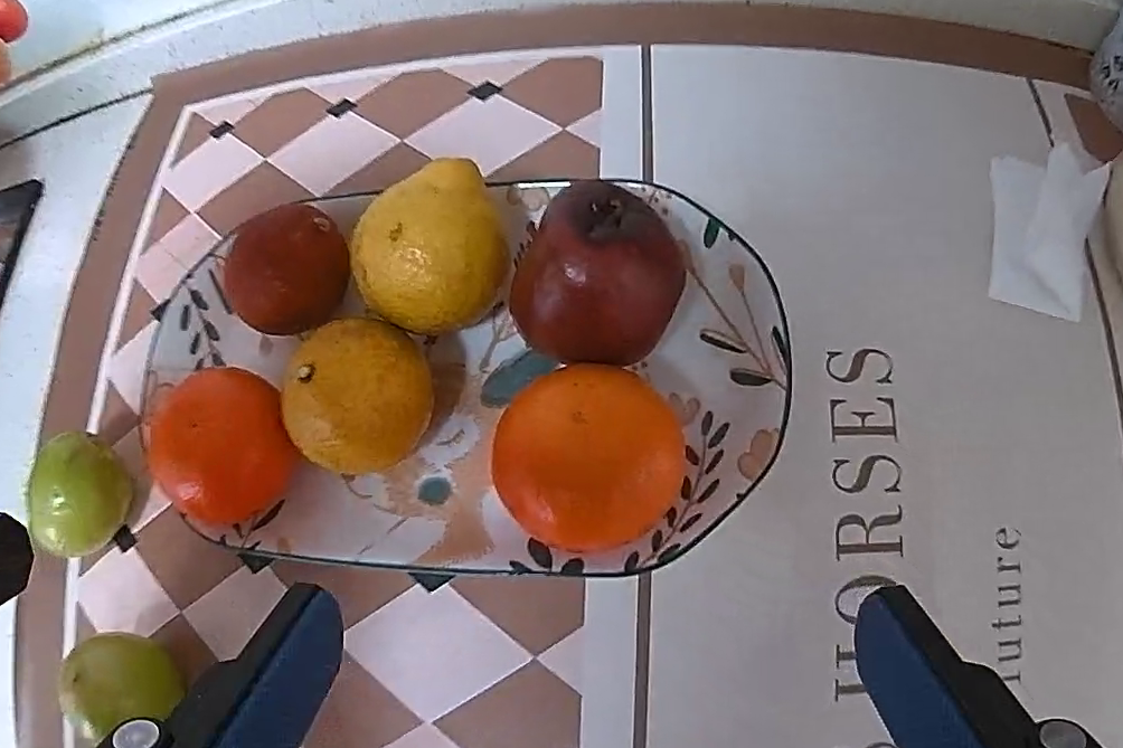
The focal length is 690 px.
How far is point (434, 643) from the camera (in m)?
0.254
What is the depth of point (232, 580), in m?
0.268
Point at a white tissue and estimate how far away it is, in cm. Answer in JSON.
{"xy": [1043, 239], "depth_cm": 26.2}
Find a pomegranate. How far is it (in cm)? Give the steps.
Pixel: (597, 270)
Endpoints: (555, 359), (644, 199)
Size in the image = sqrt((644 - 555)^2 + (359 - 199)^2) = 183 px
True size ≈ 6.4 cm
Depth = focal length * true size / size in the image = 690 * 6.4 / 183 = 24.1 cm
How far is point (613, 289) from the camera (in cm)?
22.3
